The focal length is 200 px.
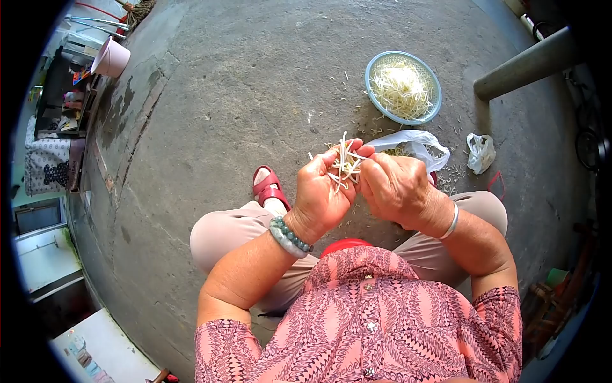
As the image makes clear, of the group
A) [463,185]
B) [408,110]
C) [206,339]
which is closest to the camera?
[206,339]

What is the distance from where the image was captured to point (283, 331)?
0.598ft

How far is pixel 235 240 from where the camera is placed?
298 mm

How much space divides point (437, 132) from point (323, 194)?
2.235ft

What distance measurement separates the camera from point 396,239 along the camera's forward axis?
69.7 centimetres

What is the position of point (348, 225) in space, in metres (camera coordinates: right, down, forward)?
(0.134, 0.140, 0.705)

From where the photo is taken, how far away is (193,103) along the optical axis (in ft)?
2.48

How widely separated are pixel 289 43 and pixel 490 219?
92.5cm

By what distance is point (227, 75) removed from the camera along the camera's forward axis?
72.3cm

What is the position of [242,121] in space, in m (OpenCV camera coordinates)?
(-0.282, -0.266, 0.729)

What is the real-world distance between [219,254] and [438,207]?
1.072 feet

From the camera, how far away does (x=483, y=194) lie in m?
0.28

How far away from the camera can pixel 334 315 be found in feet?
0.68

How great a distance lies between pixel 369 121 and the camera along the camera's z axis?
676 mm

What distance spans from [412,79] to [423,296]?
62.8cm

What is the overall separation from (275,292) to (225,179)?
0.57m

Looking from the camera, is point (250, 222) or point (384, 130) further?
point (384, 130)

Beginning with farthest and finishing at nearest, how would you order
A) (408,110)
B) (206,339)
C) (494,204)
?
(408,110) → (494,204) → (206,339)

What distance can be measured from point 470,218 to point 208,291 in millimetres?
390

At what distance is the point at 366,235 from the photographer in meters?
0.70

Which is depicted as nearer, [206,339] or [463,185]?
[206,339]

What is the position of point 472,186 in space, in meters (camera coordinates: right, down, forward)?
(0.711, -0.003, 0.652)

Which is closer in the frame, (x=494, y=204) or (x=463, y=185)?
(x=494, y=204)
